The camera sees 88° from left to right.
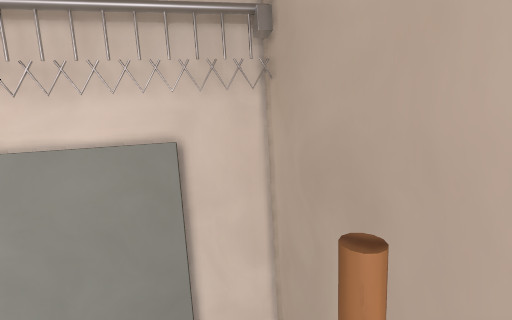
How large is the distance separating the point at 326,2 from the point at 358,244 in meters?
0.498

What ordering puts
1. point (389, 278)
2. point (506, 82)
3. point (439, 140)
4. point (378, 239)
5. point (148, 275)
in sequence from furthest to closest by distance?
point (148, 275), point (389, 278), point (439, 140), point (506, 82), point (378, 239)

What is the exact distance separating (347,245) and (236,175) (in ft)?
2.845

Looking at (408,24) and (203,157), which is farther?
(203,157)

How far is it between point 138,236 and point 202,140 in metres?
0.416

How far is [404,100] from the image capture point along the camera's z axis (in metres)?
0.350

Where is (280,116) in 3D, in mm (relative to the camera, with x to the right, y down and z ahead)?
(81, -143, 882)

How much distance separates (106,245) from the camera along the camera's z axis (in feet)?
3.103

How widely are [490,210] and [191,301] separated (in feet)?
3.410

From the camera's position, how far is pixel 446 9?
28.3cm

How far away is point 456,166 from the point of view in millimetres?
287

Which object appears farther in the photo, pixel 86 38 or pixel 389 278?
pixel 86 38

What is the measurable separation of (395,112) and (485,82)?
0.120 metres

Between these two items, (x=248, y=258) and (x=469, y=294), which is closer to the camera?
(x=469, y=294)

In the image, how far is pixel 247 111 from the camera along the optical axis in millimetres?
1037

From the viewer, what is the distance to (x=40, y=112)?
894mm

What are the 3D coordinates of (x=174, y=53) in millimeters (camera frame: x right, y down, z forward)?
(-292, -381, 959)

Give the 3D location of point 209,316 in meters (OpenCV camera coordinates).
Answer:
(-0.191, 0.642, 1.101)

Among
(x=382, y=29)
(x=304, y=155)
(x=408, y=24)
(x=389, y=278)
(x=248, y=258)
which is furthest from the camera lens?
(x=248, y=258)

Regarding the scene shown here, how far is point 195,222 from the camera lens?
3.426ft

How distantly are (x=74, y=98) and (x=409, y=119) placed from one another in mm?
1003

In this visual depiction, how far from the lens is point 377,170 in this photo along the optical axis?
417mm

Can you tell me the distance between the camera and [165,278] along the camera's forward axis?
1003 mm
